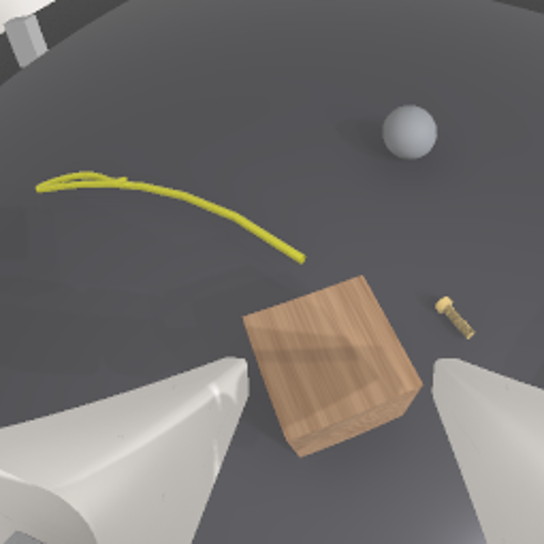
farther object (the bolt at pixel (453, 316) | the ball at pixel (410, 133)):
the ball
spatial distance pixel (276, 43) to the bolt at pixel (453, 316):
37.0 centimetres
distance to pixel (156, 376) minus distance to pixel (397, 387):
7.1 centimetres
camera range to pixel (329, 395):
13.8 centimetres
